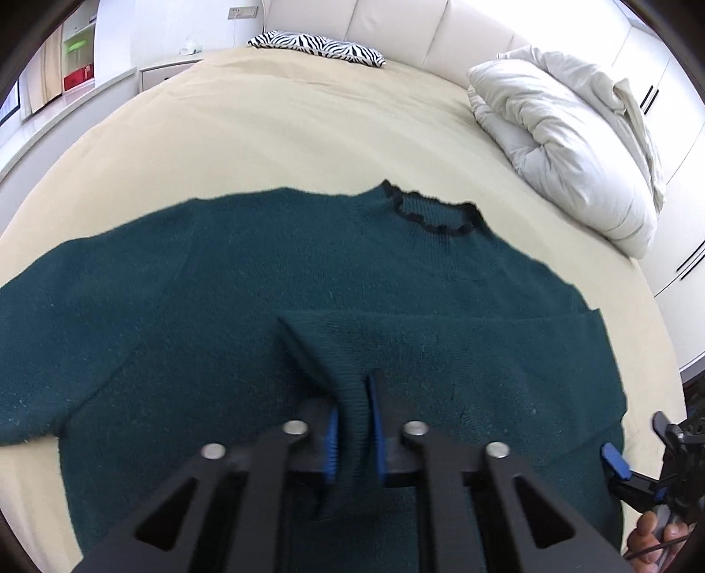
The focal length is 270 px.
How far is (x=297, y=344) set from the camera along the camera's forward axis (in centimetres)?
12.4

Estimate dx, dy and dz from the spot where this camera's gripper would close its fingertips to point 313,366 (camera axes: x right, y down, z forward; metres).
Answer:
(-0.017, -0.008, -0.014)

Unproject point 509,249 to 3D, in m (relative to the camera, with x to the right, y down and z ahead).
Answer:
(0.157, -0.056, 0.234)

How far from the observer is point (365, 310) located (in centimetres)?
15.3

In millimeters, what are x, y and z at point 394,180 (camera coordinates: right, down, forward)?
(41, -123, 245)

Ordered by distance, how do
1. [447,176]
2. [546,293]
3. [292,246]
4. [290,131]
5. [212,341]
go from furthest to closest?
[447,176] → [290,131] → [546,293] → [292,246] → [212,341]

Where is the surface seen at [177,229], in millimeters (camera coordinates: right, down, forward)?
(-112, -49, 142)

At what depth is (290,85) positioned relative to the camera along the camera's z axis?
366 millimetres

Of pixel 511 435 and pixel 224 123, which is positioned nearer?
pixel 511 435

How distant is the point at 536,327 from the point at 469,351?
0.299ft

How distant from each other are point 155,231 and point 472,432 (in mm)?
229

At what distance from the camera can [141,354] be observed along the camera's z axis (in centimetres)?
10.1

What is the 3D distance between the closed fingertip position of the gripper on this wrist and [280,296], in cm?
5.6

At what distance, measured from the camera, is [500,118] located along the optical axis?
1.690 ft

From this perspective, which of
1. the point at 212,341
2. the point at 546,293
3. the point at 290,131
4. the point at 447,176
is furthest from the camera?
the point at 447,176

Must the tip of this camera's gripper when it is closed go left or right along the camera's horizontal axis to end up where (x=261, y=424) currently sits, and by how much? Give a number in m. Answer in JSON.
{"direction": "left", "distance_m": 0.040}

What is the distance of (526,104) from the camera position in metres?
0.367

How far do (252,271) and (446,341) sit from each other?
121mm

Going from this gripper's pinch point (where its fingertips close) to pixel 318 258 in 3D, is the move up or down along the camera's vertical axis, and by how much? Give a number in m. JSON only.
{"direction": "up", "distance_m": 0.063}

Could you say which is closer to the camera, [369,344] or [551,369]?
[369,344]

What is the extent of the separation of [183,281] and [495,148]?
68.3 centimetres

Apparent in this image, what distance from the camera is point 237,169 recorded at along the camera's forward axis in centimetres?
19.5

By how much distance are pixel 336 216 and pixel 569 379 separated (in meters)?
0.242

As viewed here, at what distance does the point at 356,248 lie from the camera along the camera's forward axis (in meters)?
0.175

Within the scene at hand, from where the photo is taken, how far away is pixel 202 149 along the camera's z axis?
0.202 meters

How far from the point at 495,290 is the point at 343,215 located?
0.135m
